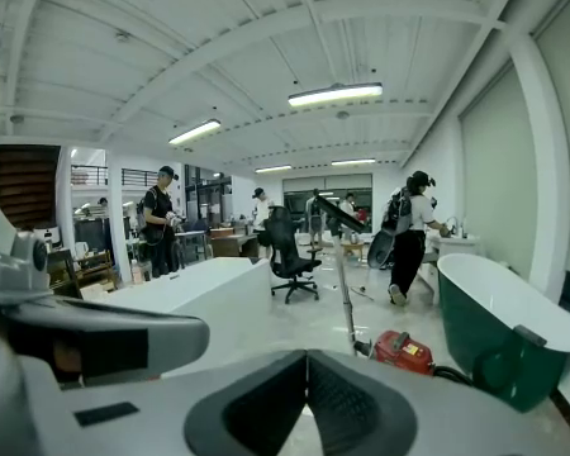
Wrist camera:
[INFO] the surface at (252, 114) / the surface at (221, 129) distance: 3.0 ft
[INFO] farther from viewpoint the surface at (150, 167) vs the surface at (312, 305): The surface at (150, 167)
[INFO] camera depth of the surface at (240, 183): 17.1 ft
